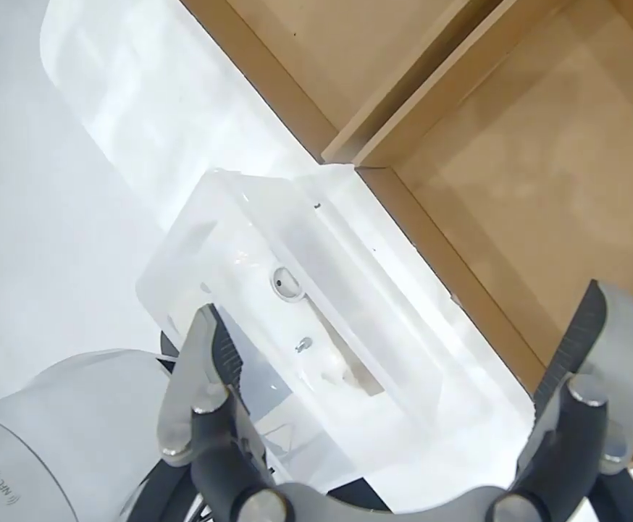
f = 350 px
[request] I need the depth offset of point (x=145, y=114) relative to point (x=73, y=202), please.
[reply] roughly -132.7 cm
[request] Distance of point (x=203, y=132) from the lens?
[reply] roughly 43.1 cm
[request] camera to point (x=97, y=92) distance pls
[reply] roughly 49.8 cm
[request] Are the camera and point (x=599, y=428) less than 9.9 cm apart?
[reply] yes
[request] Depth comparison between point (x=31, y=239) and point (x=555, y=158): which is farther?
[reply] point (x=31, y=239)
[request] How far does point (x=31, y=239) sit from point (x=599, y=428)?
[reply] roughly 258.6 cm
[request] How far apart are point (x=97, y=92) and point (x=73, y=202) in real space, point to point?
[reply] roughly 154.0 cm
